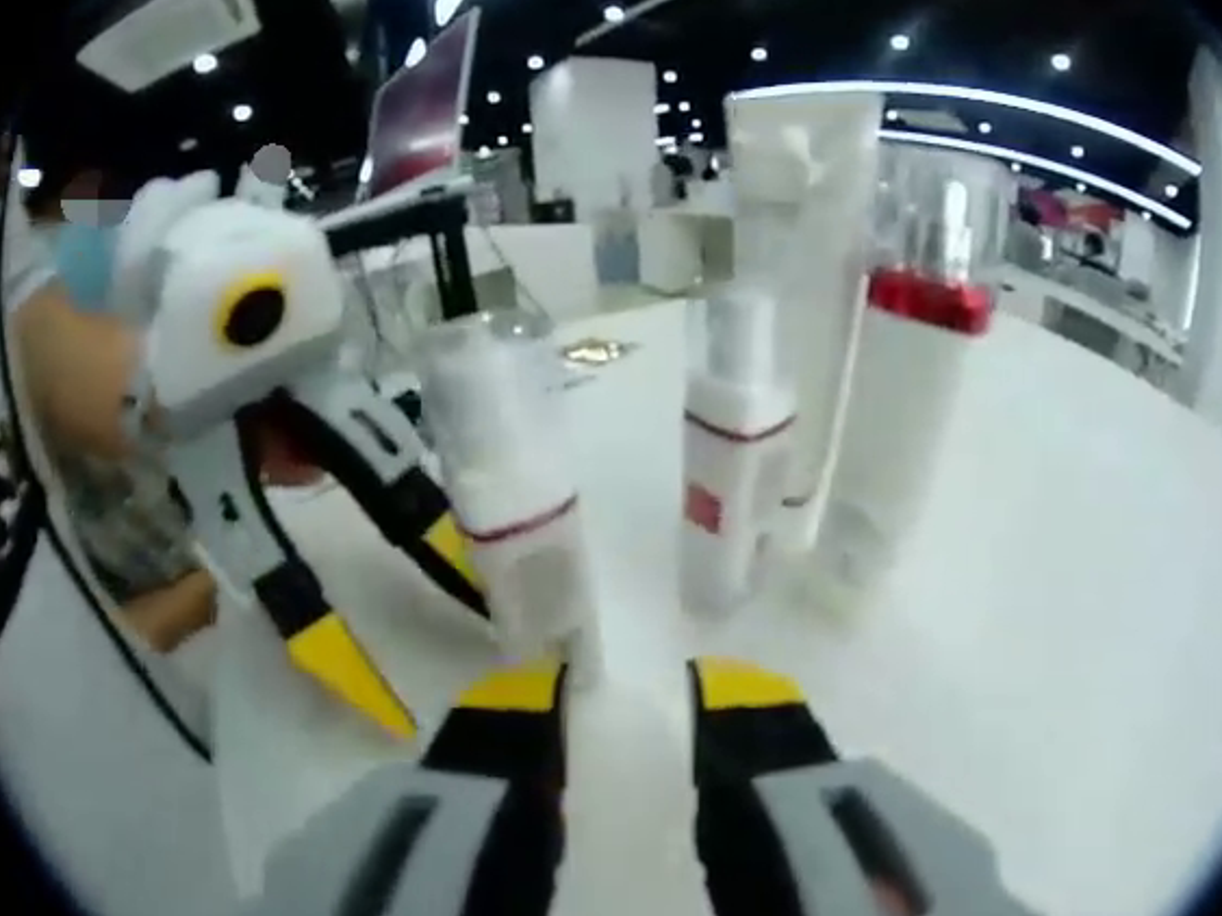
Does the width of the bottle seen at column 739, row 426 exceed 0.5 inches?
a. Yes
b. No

a

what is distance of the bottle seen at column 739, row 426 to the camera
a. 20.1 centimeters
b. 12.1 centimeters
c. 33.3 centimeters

b

